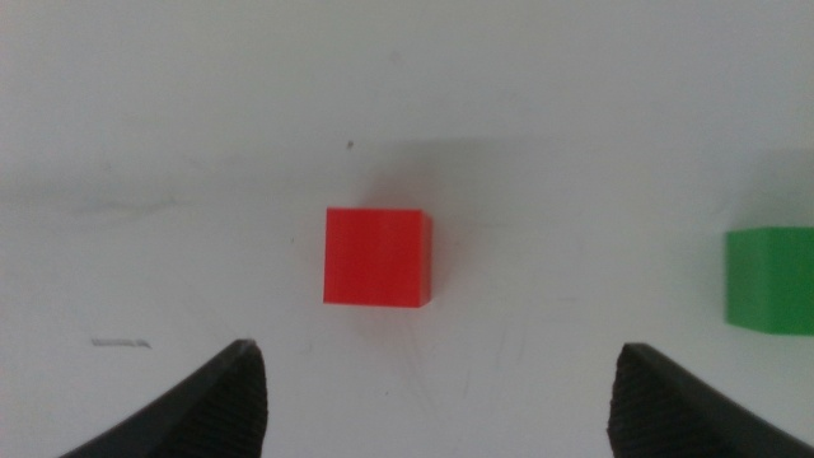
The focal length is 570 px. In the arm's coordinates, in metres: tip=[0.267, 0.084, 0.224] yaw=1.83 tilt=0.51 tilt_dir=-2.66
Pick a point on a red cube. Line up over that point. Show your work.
Red cube: at (377, 237)
Where the gripper would land: (463, 342)
Error right in the image ~ -0.040 m
Error up in the image ~ 0.053 m
Image right, in the arm's axes = (cos(yaw), sin(yaw)) = (cos(1.83), sin(1.83)) = (-0.256, 0.967)
Image up, in the arm's axes = (-sin(yaw), cos(yaw)) = (-0.967, -0.256)
Move = error right * image right + error up * image up = -0.040 * (-0.256, 0.967) + 0.053 * (-0.967, -0.256) = (-0.041, -0.052) m
Target = tip + move = (0.267, 0.084) + (-0.041, -0.052) = (0.226, 0.032) m
Length of the move = sqrt((-0.041)**2 + (-0.052)**2) = 0.066 m
Already lined up (within 0.02 m)? 0.066 >= 0.02, so no
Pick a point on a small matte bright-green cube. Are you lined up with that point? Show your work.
Small matte bright-green cube: at (770, 252)
Where the gripper would land: (463, 342)
Error right in the image ~ 0.141 m
Error up in the image ~ 0.043 m
Image right, in the arm's axes = (cos(yaw), sin(yaw)) = (cos(1.83), sin(1.83)) = (-0.256, 0.967)
Image up, in the arm's axes = (-sin(yaw), cos(yaw)) = (-0.967, -0.256)
Move = error right * image right + error up * image up = 0.141 * (-0.256, 0.967) + 0.043 * (-0.967, -0.256) = (-0.078, 0.125) m
Target = tip + move = (0.267, 0.084) + (-0.078, 0.125) = (0.189, 0.209) m
Length of the move = sqrt((-0.078)**2 + 0.125**2) = 0.147 m
Lined up (within 0.02 m)? 0.147 >= 0.02, so no
